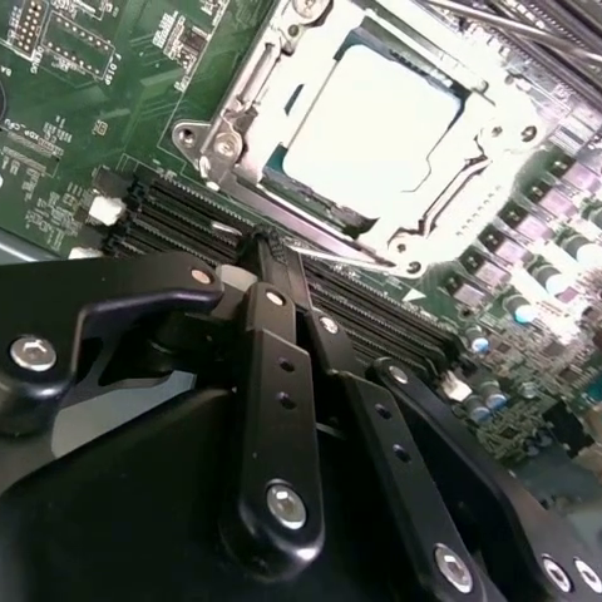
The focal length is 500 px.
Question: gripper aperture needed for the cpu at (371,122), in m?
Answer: 0.043

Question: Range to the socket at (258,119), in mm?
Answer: 152

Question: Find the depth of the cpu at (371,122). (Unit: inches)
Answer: 5.9

